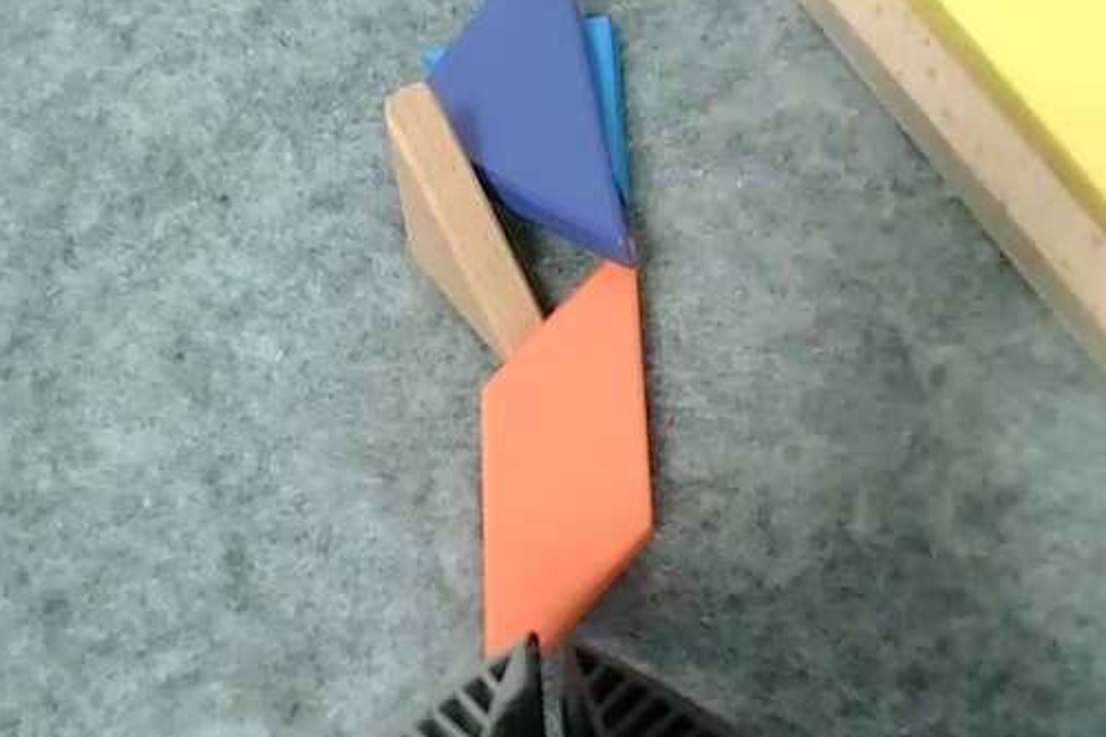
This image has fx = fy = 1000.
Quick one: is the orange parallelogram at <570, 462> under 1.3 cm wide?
nope
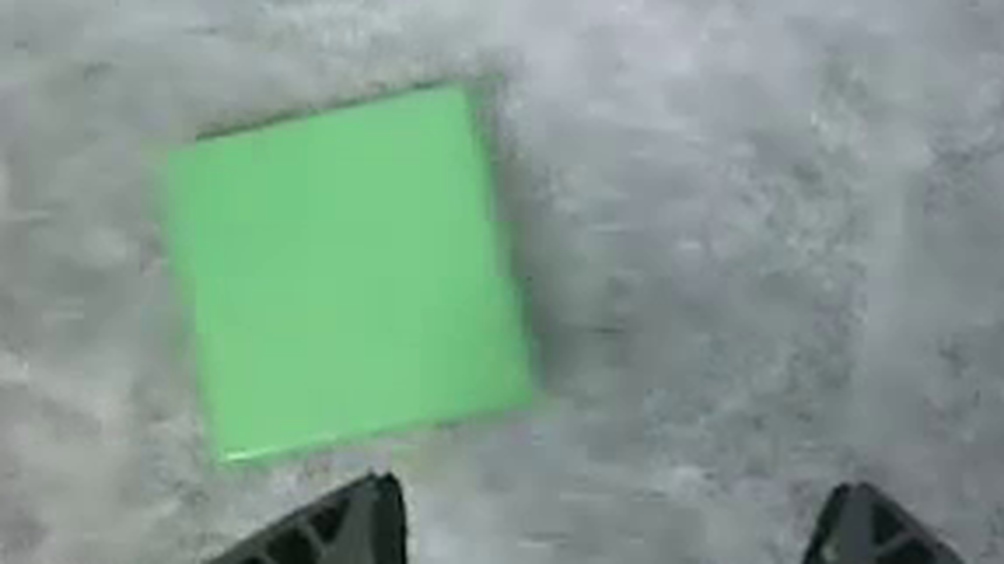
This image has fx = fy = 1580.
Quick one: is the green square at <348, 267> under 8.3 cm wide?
yep
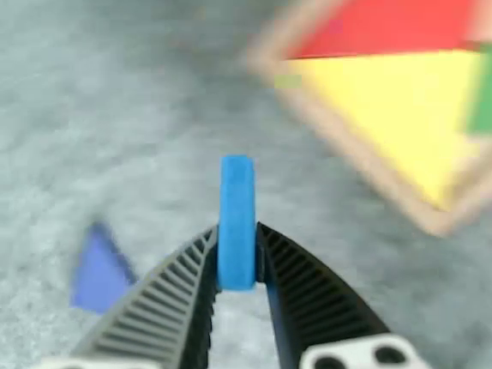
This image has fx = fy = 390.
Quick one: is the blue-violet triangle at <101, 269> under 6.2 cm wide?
yep
